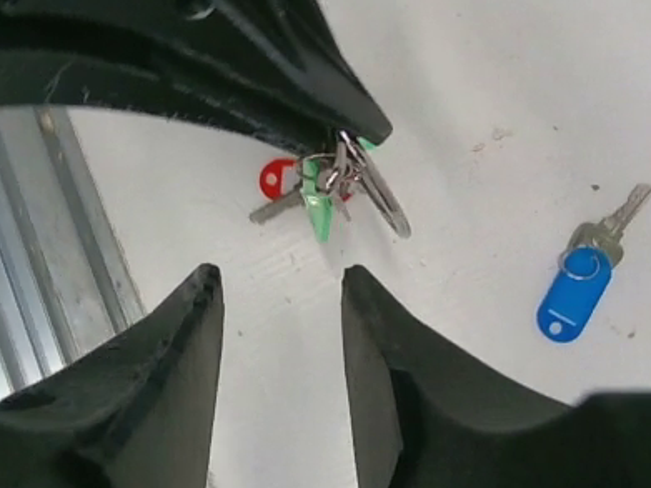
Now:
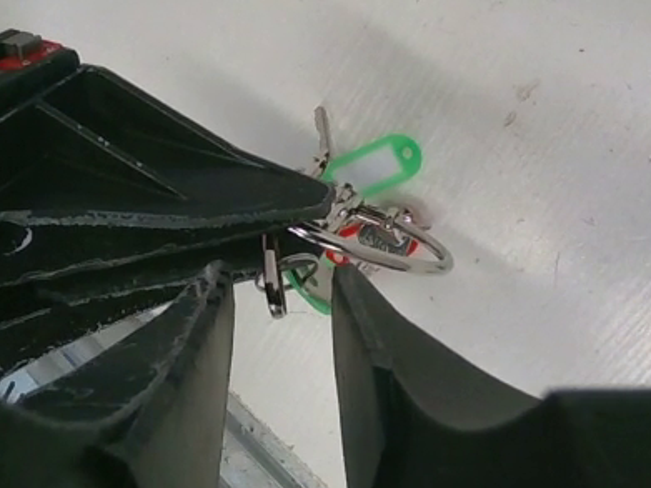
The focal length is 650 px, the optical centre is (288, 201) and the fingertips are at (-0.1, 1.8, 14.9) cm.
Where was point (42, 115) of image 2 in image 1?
out of view
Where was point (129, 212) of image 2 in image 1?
[272, 46]
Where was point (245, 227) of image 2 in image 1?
[332, 114]
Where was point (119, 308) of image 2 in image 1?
[199, 113]
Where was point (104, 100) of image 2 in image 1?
out of view
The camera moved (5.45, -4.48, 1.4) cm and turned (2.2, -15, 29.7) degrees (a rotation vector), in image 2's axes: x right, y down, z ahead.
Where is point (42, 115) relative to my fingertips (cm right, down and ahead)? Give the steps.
In image 1: out of view, so can't triangulate
Depth ≈ 16.4 cm
Right of the camera = (x - centre x) * depth / focal length = (42 - 288) * 16.4 / 650 = -6.2 cm
Down from the camera = (y - centre y) * depth / focal length = (115 - 201) * 16.4 / 650 = -2.2 cm
Offset = (right, down, depth) - fingertips = (-6.2, -2.2, 16.4) - (-0.1, 1.8, 14.9) = (-6.1, -4.0, 1.5) cm
Is that point where the fingertips would close? no
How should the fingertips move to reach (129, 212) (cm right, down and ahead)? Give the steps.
In image 1: (272, 46)
Lens distortion: small
With the camera's turn undone = (272, 46) rotated by (-2.2, 15, -29.7) degrees = (367, 54)
Disparity in x = 367 - 129 = 238 px
Pixels from centre = 367 - 288 = 79 px
Depth = (focal length * move right - pixels from centre * move ahead) / disparity = (650 * 5.45 - 79 * 1.4) / 238 = (3542.5 - 110.6) / 238 = 3431.9 / 238 = 14.4 cm
Right of the camera = (x - centre x) * depth / focal length = (129 - 288) * 14.4 / 650 = -3.5 cm
Down from the camera = (y - centre y) * depth / focal length = (212 - 201) * 14.4 / 650 = 0.2 cm
Offset = (right, down, depth) - fingertips = (-3.5, 0.2, 14.4) - (-0.1, 1.8, 14.9) = (-3.4, -1.6, -0.5) cm
Is that point where the fingertips would close? maybe
